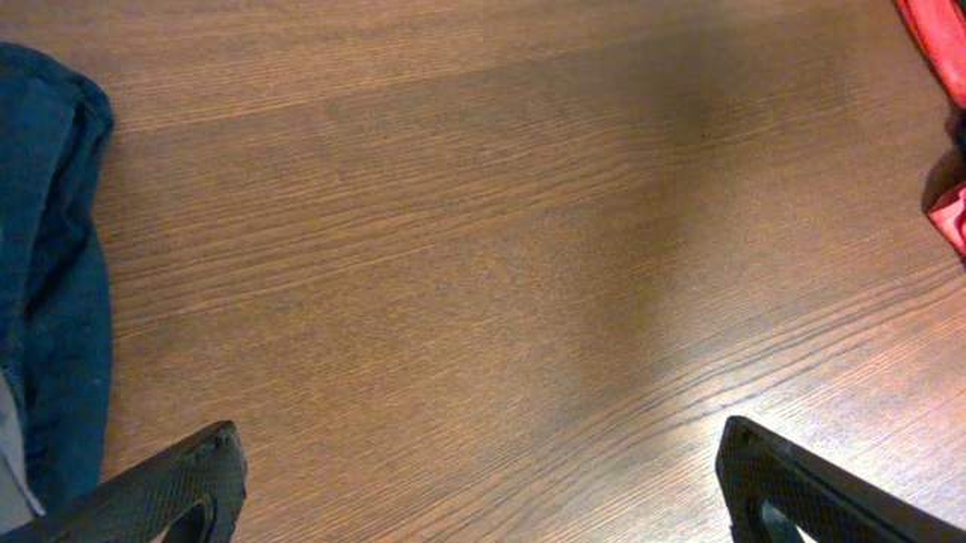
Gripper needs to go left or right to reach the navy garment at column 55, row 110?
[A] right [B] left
B

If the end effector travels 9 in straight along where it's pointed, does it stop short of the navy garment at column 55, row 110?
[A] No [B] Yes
A

